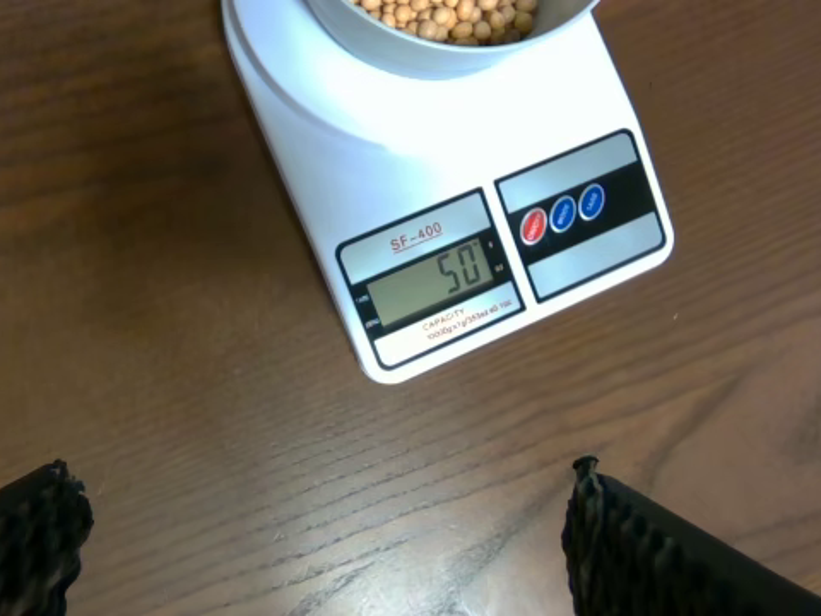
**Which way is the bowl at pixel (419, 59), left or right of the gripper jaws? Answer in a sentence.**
For alignment with the bowl at pixel (419, 59), the direction of travel is right.

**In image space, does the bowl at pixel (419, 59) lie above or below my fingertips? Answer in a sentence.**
In the photo, the bowl at pixel (419, 59) is above the fingertips.

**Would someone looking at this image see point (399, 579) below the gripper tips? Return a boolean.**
True.

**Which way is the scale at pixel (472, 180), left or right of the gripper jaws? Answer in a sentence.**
For alignment with the scale at pixel (472, 180), the direction of travel is right.

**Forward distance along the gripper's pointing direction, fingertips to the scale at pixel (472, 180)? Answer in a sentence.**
Projected onto the approach axis, the distance from the fingertips to the scale at pixel (472, 180) comes to 6.2 inches.

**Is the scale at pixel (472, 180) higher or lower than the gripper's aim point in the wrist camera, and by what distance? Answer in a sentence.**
Looking through the wrist camera, the vertical separation between the gripper's forward line and the scale at pixel (472, 180) is 0.7 inches up.

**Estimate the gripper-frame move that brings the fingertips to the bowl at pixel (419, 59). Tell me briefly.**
It's 1.1 inches right, 2.6 inches up and 4.7 inches forward.

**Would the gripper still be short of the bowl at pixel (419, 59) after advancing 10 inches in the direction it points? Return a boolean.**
False

